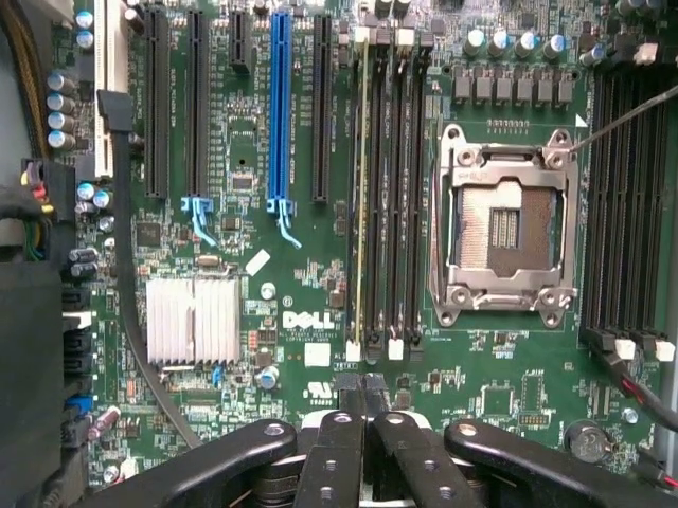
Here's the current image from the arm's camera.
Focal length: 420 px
From the viewpoint of someone standing in front of the camera but facing toward the lens, on which side, left or right, does the CPU socket sit relative to the silver heatsink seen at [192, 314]? left
Shove the silver heatsink toward the CPU socket: does it go left or right in this picture? right
Which of the CPU socket or the silver heatsink has the larger y coordinate if y increases downward in the image? the silver heatsink
